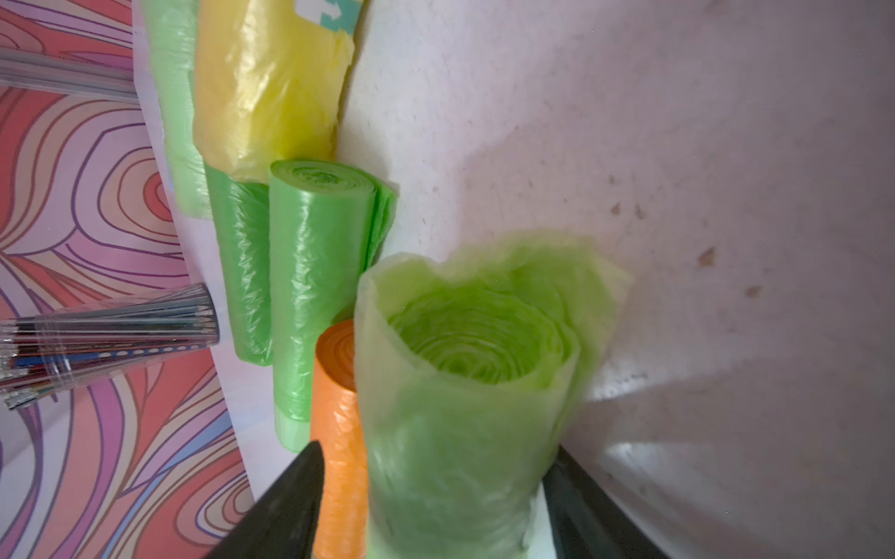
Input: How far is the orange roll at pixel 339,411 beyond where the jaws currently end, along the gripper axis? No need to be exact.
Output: Roughly 2 cm.
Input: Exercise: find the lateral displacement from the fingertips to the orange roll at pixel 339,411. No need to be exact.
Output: Roughly 4 cm left.
